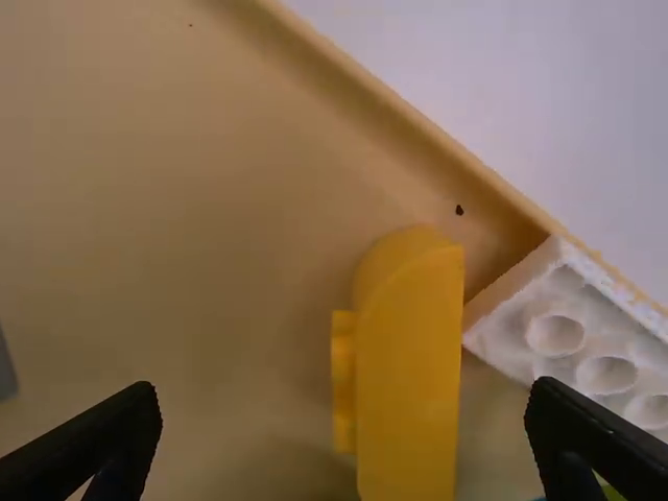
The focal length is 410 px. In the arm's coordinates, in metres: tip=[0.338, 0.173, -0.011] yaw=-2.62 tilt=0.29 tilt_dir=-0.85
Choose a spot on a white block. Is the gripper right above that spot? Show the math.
White block: at (564, 303)
Where the gripper would land: (344, 402)
Offset right in the image ≈ 0.049 m
Offset up in the image ≈ 0.023 m
Image right, in the arm's axes = (cos(yaw), sin(yaw)) = (cos(-2.62), sin(-2.62)) = (-0.867, -0.498)
Image up, in the arm's axes = (-sin(yaw), cos(yaw)) = (0.498, -0.867)
Move = offset right * image right + offset up * image up = 0.049 * (-0.867, -0.498) + 0.023 * (0.498, -0.867) = (-0.031, -0.044) m
New position = tip + move = (0.338, 0.173) + (-0.031, -0.044) = (0.307, 0.129) m
Length of the move = sqrt((-0.031)^2 + (-0.044)^2) = 0.054 m
Lined up (within 0.02 m)? 0.054 >= 0.02, so no
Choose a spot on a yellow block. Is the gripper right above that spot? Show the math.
Yellow block: at (407, 377)
Where the gripper would land: (344, 402)
Offset right in the image ≈ 0.012 m
Offset up in the image ≈ 0.014 m
Image right, in the arm's axes = (cos(yaw), sin(yaw)) = (cos(-2.62), sin(-2.62)) = (-0.867, -0.498)
Image up, in the arm's axes = (-sin(yaw), cos(yaw)) = (0.498, -0.867)
Move = offset right * image right + offset up * image up = 0.012 * (-0.867, -0.498) + 0.014 * (0.498, -0.867) = (-0.003, -0.018) m
New position = tip + move = (0.338, 0.173) + (-0.003, -0.018) = (0.335, 0.155) m
Length of the move = sqrt((-0.003)^2 + (-0.018)^2) = 0.018 m
Lined up (within 0.02 m)? 0.018 < 0.02, so yes
